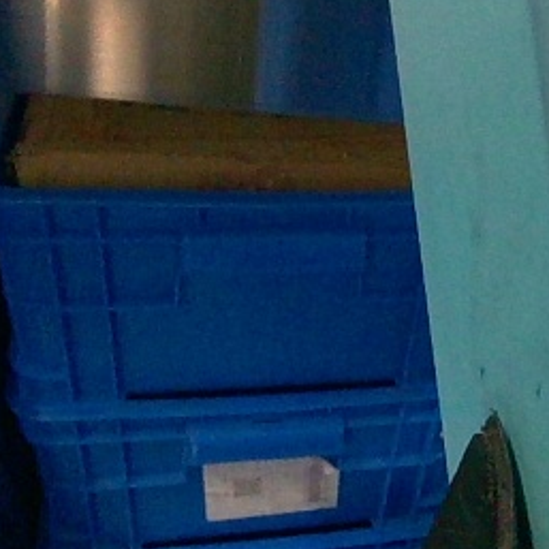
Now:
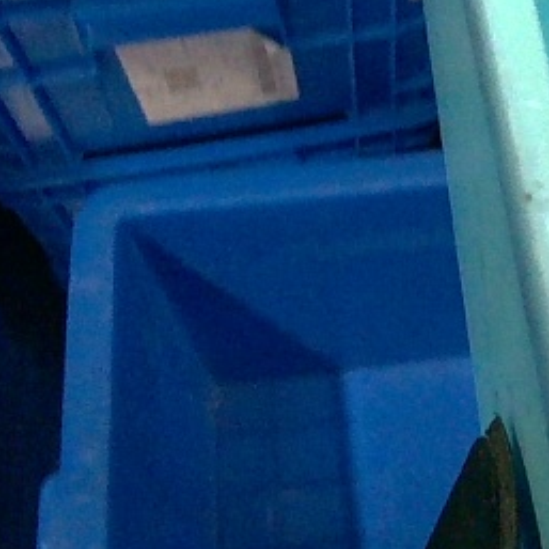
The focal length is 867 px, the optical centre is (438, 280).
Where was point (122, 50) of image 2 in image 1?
[209, 466]
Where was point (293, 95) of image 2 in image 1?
[332, 504]
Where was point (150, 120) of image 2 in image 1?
[209, 518]
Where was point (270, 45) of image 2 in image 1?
[327, 467]
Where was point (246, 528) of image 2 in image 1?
out of view
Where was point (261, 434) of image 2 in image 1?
out of view
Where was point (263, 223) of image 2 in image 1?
out of view
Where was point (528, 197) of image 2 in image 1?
moved
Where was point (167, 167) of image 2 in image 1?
out of view
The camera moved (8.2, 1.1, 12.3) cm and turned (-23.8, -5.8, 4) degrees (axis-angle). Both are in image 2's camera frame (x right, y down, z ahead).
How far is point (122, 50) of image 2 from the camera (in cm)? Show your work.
Same point in image 1: (209, 466)
Lens distortion: small
Corrected for the turn = (209, 466) rotated by (23.8, 5.8, -4) degrees = (303, 113)
Shift in x = 303 - 122 = 181 px
Pixels from centre = 303 - 438 = -135 px
Depth = (focal length * move right - pixels from centre * move ahead) / shift = (867 * 8.2 - (-135) * 12.3) / 181 = (7109.4 - (-1660.5)) / 181 = 8769.9 / 181 = 48.5 cm
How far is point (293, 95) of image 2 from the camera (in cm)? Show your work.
Same point in image 1: (332, 504)
Lens distortion: small
Corrected for the turn = (332, 504) rotated by (23.8, 5.8, -4) degrees = (426, 141)
Shift in x = 426 - 293 = 133 px
Pixels from centre = 426 - 438 = -12 px
Depth = (focal length * move right - pixels from centre * move ahead) / shift = (867 * 8.2 - (-12) * 12.3) / 133 = (7109.4 - (-147.6)) / 133 = 7257 / 133 = 54.6 cm
